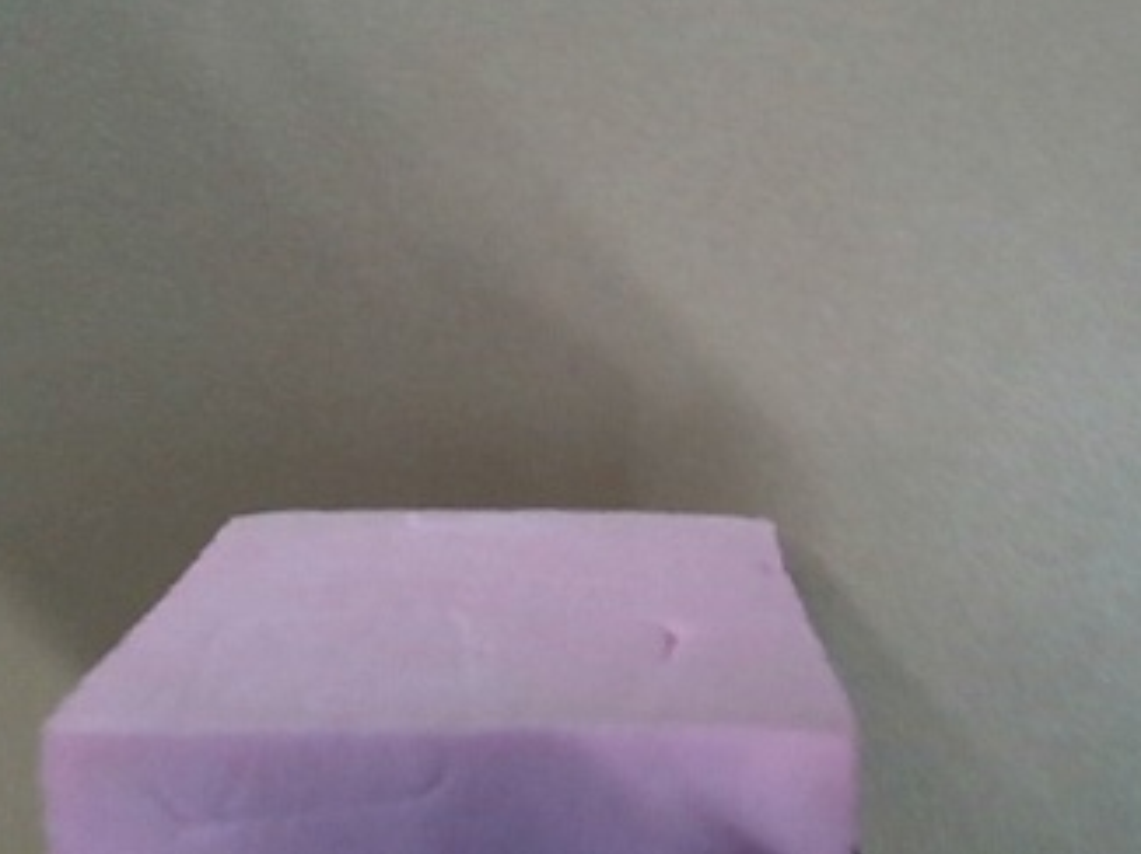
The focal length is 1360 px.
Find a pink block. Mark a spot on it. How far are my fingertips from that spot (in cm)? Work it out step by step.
Where the fingertips would meet: at (493, 846), depth ≈ 16.4 cm
Pink block: at (453, 810), depth ≈ 10.6 cm
Ahead = object depth - fingertip depth = 10.6 - 16.4 = -5.8 cm
Right of the fingertips ≈ 0.1 cm
Down from the fingertips ≈ -2.5 cm
Distance = sqrt(ahead^2 + right^2 + down^2) = sqrt((-5.8)^2 + 0.1^2 + (-2.5)^2) = 6.3 cm
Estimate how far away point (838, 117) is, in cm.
17.6
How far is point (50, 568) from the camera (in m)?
0.20
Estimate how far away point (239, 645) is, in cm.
12.3
